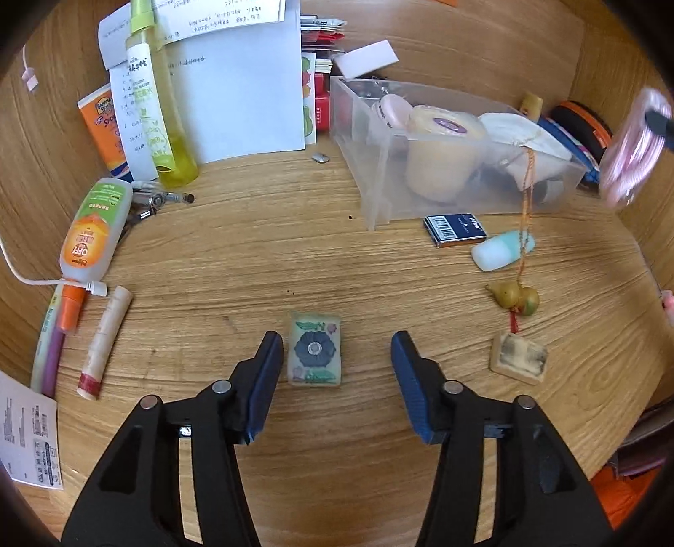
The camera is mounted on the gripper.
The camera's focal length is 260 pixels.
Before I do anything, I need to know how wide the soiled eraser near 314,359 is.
~0.025 meters.
